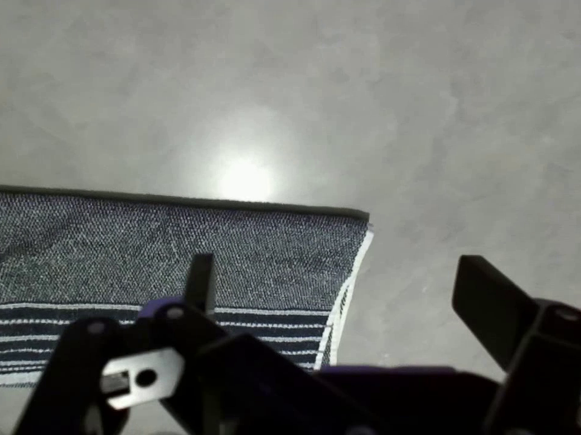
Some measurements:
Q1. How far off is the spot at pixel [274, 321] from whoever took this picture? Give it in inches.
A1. 19.4 inches

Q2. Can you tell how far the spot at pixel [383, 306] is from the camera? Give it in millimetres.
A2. 531 millimetres

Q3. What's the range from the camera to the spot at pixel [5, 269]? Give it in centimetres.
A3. 39.3 centimetres

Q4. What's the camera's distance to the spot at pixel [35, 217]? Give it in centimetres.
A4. 38.3 centimetres

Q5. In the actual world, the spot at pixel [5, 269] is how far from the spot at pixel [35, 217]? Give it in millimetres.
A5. 60 millimetres

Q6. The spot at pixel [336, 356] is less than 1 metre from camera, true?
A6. Yep

